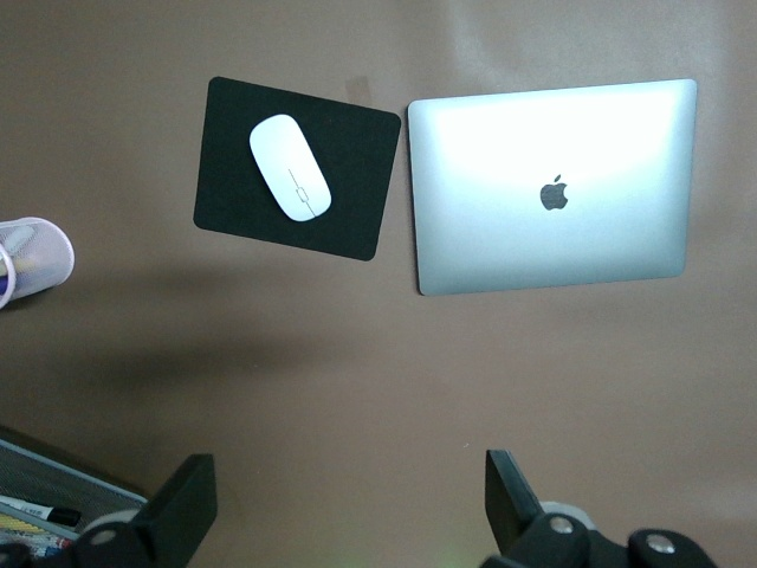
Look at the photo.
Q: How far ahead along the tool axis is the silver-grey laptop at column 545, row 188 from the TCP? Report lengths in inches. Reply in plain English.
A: Depth-wise, along the approach, the silver-grey laptop at column 545, row 188 lies in front of the fingers by 13.6 inches.
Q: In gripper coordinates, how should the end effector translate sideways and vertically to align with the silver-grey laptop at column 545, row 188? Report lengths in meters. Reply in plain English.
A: To line the gripper up with the silver-grey laptop at column 545, row 188 in its own frame, it should move 0.187 meters right and 0.142 meters up.
